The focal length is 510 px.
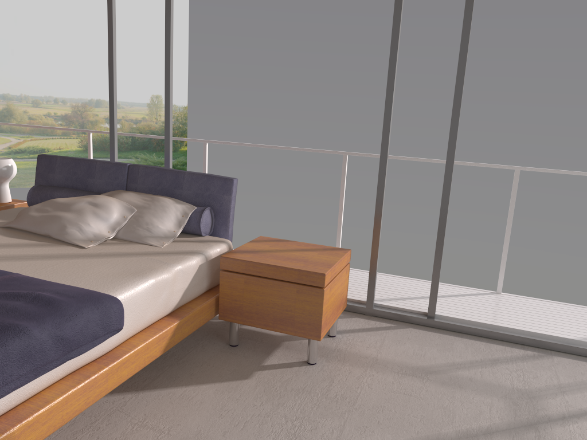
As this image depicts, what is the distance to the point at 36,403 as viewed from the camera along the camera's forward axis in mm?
1842

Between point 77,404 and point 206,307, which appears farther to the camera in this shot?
point 206,307

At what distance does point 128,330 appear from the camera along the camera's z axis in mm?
2327

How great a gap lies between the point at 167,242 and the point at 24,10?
20772 millimetres

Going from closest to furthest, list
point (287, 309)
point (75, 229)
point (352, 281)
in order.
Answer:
point (287, 309), point (75, 229), point (352, 281)

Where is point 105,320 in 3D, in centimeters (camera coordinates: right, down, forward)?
(-77, 42, 210)

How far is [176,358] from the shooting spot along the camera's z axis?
2848 millimetres

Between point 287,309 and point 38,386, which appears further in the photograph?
point 287,309

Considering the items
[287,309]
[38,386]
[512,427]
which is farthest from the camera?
[287,309]

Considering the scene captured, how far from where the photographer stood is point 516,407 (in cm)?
257

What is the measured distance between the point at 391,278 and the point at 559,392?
1696mm

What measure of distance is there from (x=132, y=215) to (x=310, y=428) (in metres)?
1.70

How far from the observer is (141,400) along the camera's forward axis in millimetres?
2430

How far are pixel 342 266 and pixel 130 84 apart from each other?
2129cm

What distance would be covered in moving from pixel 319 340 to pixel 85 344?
1234 mm

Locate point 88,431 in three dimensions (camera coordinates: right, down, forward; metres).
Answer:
(-0.88, 0.91, 2.18)

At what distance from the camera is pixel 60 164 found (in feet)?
12.5

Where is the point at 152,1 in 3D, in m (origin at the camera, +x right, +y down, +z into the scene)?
(-6.03, -9.37, 21.77)

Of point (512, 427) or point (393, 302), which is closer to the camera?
point (512, 427)

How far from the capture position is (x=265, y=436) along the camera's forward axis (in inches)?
87.3

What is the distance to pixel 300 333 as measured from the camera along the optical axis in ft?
9.18

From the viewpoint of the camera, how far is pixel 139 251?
2.86 meters

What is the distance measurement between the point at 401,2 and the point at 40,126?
399 centimetres
